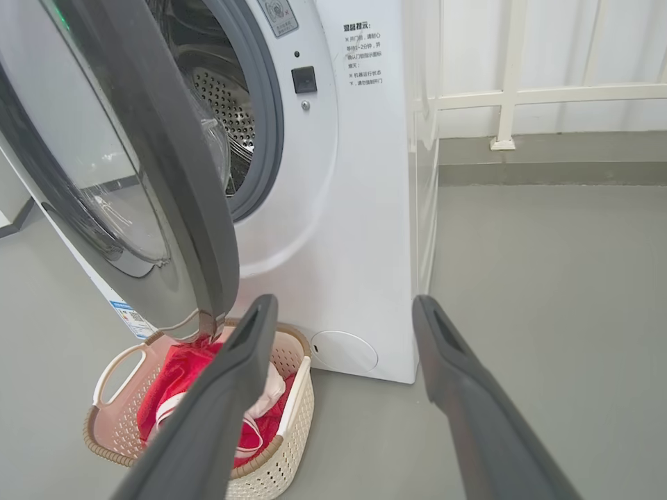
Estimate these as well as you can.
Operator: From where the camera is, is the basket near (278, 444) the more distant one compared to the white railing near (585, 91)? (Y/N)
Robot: N.
